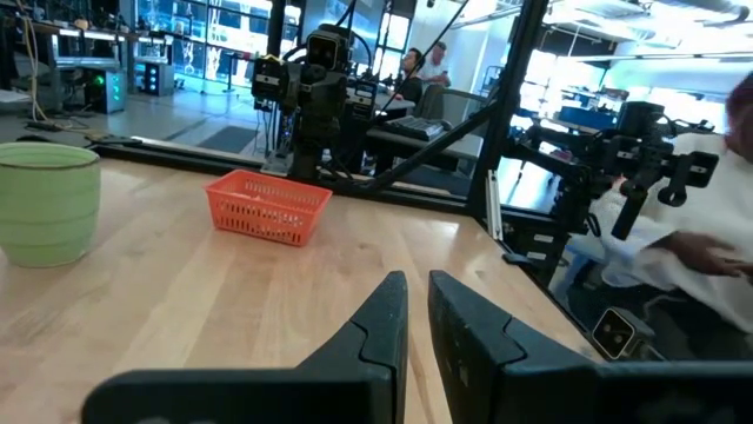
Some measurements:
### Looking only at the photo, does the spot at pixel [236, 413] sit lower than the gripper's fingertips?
Yes.

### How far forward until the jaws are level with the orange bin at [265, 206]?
It's 36.0 centimetres.

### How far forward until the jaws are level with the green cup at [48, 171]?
It's 22.0 centimetres.

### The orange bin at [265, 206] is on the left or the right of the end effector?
My answer: left.

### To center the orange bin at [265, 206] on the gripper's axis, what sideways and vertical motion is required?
Shift 15.6 centimetres left and 9.8 centimetres down.

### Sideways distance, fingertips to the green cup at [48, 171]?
About 29.5 centimetres left, I think.

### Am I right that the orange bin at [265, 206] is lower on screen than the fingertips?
No.

